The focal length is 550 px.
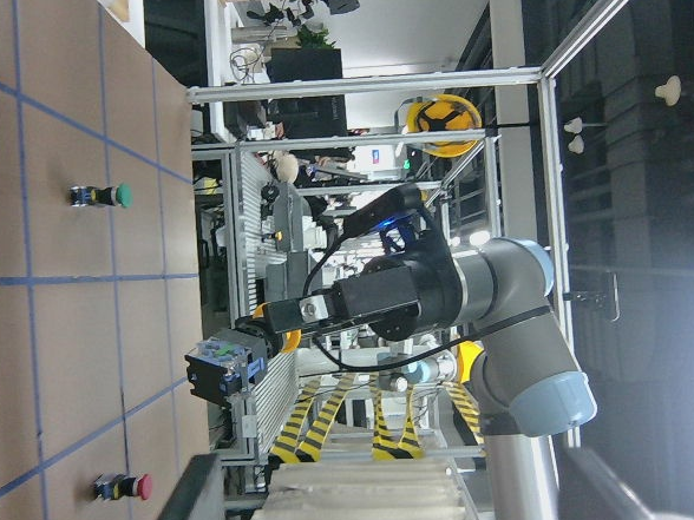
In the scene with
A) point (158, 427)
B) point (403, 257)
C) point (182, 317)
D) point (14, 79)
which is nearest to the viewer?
point (403, 257)

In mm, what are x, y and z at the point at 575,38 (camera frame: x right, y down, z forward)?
(477, -464, 1150)

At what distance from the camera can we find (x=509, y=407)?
20.70 inches

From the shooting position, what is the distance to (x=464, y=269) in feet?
1.573

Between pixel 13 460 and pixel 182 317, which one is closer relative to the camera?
pixel 13 460

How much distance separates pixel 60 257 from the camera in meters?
0.769

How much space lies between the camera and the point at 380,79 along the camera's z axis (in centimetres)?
137.1

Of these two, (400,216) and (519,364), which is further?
(519,364)

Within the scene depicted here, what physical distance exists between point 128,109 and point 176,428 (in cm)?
66.9

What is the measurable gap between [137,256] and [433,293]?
749 millimetres

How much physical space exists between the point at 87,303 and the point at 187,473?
79.2 cm

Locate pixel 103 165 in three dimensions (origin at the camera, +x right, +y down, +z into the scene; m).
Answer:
(-0.406, -0.157, 0.912)

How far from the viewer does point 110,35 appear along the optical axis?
0.964 meters

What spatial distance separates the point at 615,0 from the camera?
0.979 meters

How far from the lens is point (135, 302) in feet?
3.316

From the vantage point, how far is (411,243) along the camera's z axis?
465mm

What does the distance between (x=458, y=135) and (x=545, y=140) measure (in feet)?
1.998

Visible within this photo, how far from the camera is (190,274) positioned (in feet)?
4.422

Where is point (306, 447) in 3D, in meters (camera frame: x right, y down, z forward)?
(-0.164, 0.757, 2.198)

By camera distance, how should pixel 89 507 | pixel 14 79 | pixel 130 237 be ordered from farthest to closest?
pixel 130 237, pixel 89 507, pixel 14 79

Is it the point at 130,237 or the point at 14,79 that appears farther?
the point at 130,237

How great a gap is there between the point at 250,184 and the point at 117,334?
51.68 inches

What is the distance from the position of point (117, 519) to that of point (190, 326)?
51.0cm
